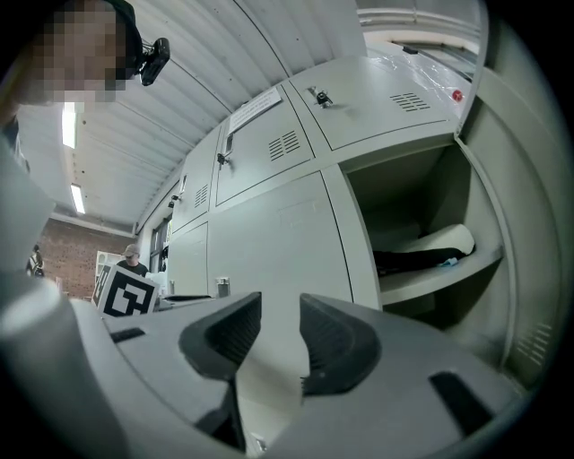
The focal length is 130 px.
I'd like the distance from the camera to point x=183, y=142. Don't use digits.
One thousand three hundred twenty-seven millimetres
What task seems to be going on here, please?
Possibly placing or retrieving something at a locker
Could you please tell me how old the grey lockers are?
I'm sorry, but the photo can't show how old the lockers are.
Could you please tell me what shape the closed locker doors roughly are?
The closed locker doors are roughly rectangular, though the lens makes them look curved.
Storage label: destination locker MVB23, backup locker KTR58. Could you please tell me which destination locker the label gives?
Locker MVB23
